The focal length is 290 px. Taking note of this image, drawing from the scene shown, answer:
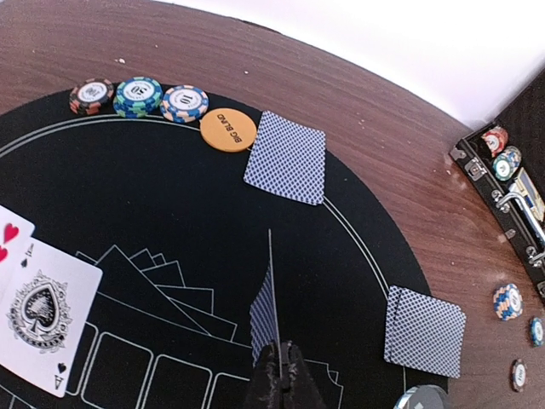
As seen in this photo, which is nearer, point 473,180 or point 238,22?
point 473,180

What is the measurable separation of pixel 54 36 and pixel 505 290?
612 mm

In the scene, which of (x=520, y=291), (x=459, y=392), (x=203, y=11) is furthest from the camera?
(x=203, y=11)

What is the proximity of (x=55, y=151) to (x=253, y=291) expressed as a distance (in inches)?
7.29

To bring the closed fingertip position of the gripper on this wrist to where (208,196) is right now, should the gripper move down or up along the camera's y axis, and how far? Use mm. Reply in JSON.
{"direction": "up", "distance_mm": 58}

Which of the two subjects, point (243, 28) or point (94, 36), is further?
point (243, 28)

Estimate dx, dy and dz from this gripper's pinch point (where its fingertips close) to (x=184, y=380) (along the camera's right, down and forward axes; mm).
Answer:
(-54, 47, 45)

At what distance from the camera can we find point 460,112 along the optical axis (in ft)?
1.48

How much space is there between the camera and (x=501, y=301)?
237 mm

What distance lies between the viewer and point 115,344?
5.27 inches

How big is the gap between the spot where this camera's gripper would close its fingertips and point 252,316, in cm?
7.8

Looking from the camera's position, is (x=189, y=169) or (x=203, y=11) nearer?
(x=189, y=169)

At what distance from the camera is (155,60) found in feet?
0.87

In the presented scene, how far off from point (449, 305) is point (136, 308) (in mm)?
246

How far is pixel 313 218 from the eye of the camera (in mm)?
222

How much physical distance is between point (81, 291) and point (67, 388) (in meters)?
0.06

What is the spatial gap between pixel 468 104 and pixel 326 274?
1.505 feet

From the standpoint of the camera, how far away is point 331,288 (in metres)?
0.20

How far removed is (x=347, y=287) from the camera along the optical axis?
0.656ft

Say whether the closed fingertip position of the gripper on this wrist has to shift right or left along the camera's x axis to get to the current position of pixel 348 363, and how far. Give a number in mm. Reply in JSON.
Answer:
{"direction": "right", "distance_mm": 47}

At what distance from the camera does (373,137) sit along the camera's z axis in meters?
0.31

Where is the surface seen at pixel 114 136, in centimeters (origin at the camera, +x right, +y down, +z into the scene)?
(-12.9, -5.2, 20.2)

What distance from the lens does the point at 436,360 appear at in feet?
0.61

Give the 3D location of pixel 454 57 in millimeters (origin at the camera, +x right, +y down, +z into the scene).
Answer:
(291, -236, 371)

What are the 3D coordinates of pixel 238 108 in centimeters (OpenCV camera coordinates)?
(-3.6, -8.6, 25.8)

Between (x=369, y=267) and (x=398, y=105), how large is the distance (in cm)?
26.8

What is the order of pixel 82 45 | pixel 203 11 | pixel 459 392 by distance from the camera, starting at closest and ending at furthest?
pixel 459 392
pixel 82 45
pixel 203 11
